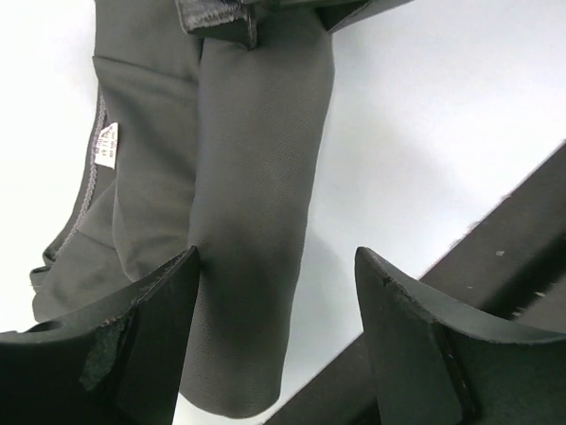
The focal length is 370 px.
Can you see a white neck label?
yes
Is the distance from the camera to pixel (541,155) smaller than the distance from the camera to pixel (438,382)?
no
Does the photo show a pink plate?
no
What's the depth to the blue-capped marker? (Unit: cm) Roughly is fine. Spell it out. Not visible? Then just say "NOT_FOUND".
NOT_FOUND
